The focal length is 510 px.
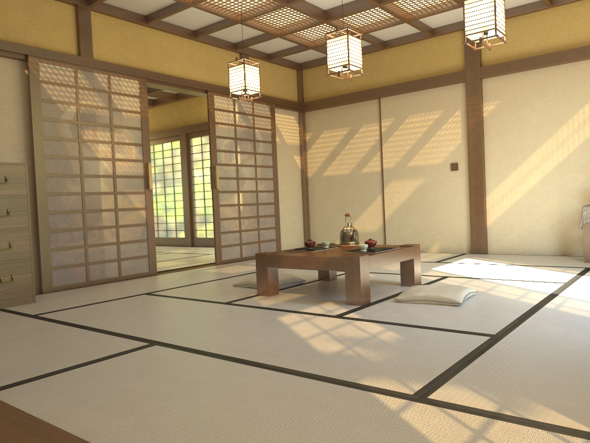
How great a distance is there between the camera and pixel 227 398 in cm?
197

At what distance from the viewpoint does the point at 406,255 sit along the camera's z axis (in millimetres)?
4181

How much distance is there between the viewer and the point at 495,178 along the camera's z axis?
21.2 ft

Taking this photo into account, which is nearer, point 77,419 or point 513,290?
point 77,419

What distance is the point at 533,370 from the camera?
7.01 feet

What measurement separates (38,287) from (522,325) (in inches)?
170

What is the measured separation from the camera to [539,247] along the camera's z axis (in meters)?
6.19

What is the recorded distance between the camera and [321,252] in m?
4.16

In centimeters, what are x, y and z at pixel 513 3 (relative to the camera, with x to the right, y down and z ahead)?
(259, -257, 604)

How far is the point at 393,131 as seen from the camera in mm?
7310

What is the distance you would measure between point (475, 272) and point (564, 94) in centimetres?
259

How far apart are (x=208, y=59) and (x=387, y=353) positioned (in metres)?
5.34

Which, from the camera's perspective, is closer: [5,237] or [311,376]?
[311,376]

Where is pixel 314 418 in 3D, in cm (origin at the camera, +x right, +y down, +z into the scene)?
(7, 68, 176)

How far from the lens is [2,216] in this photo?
414 centimetres

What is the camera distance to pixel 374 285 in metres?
4.48

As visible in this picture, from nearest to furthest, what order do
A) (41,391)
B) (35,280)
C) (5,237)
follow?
1. (41,391)
2. (5,237)
3. (35,280)

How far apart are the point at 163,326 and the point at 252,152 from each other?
14.1 feet

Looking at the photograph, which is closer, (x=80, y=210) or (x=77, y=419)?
(x=77, y=419)

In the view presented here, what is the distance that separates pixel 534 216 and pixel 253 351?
4.82 meters

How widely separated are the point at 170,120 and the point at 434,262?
657 centimetres

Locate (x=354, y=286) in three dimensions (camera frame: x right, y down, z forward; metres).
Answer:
(0.43, 0.47, 3.64)

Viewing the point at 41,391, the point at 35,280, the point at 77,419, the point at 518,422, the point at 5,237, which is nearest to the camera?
the point at 518,422
